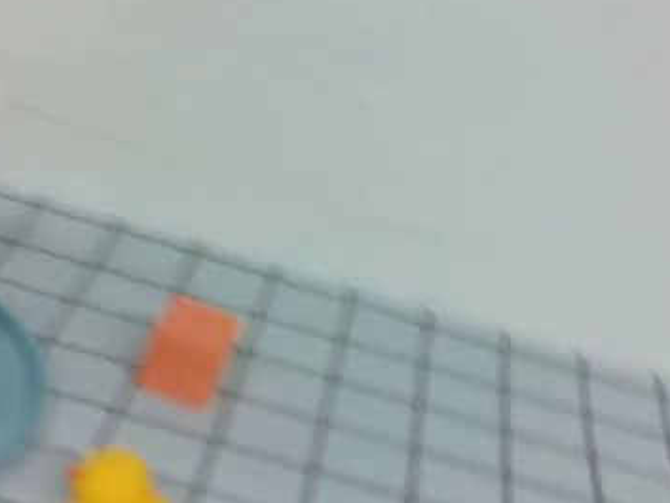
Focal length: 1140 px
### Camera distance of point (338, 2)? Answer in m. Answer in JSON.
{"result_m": 0.615}

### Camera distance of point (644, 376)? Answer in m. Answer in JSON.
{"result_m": 0.705}

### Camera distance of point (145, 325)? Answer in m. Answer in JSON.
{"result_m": 0.598}

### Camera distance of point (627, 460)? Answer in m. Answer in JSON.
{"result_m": 0.622}

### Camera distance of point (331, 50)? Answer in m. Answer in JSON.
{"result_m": 0.627}

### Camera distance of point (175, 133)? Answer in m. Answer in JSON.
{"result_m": 0.656}

